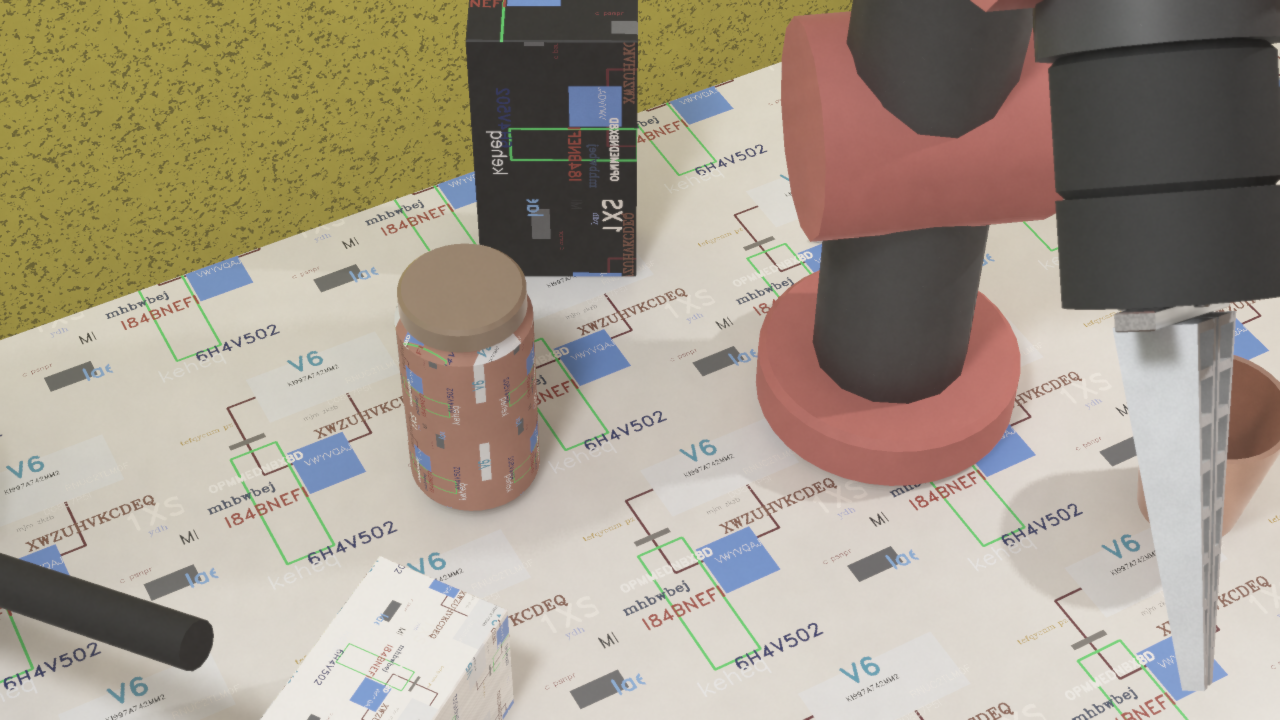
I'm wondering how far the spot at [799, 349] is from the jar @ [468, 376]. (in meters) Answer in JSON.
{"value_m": 0.199}
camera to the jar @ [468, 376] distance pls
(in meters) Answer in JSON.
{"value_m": 1.006}
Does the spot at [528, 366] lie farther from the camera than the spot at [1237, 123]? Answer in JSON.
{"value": true}
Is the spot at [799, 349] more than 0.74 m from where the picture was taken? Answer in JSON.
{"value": true}
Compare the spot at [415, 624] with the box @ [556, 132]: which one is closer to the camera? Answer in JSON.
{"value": "spot at [415, 624]"}
